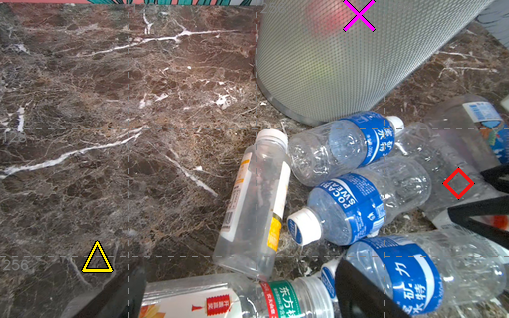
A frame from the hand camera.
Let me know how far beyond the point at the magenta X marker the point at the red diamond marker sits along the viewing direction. 0.072 m
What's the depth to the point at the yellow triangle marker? 0.201 m
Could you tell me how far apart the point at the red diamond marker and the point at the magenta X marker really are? 0.220 m
